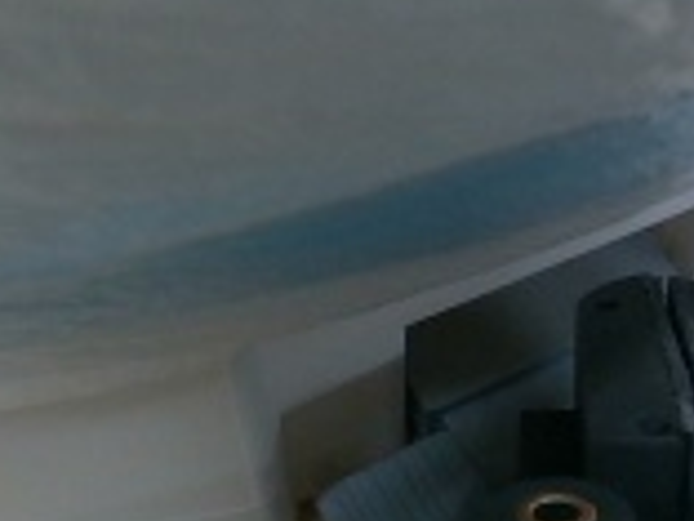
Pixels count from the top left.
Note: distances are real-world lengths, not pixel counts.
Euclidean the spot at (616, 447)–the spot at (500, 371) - 3 centimeters
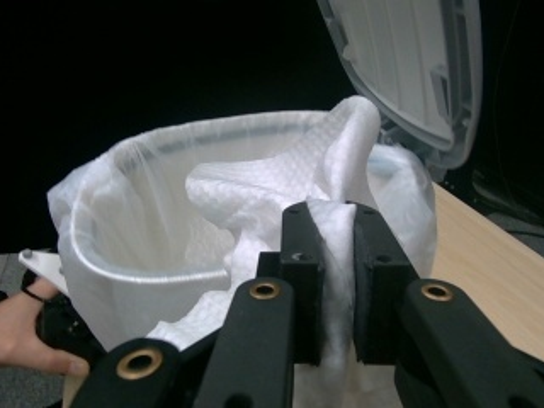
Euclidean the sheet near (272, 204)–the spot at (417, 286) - 7 centimeters
